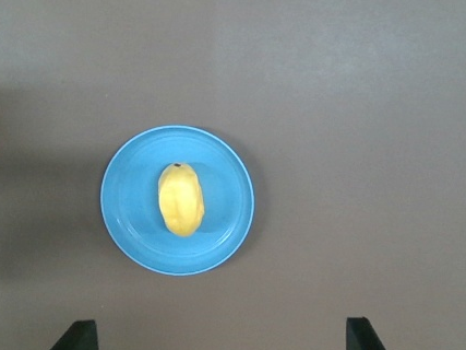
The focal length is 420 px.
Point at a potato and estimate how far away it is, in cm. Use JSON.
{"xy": [181, 200], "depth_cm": 49.6}
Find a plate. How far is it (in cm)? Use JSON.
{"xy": [229, 226], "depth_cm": 55.7}
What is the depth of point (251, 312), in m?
0.59
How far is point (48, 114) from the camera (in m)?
0.55
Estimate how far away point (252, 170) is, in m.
0.55
